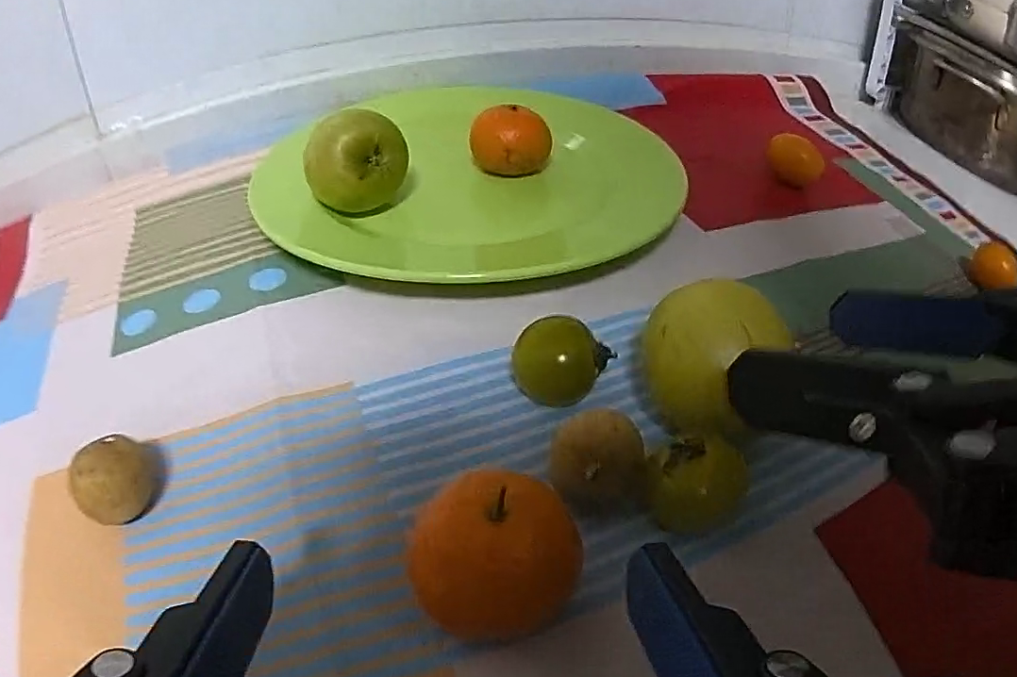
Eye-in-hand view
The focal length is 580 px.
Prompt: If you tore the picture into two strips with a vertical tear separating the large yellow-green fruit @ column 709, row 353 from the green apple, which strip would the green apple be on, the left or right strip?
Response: left

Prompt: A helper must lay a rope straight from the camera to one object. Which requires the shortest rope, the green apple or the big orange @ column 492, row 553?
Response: the big orange

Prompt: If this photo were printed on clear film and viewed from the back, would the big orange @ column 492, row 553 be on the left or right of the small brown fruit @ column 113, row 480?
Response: left

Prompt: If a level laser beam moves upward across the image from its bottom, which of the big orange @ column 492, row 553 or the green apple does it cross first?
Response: the big orange

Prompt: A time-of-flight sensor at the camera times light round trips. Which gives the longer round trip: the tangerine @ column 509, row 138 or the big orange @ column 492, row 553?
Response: the tangerine

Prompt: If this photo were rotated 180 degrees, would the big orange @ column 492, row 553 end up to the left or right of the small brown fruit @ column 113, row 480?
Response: left

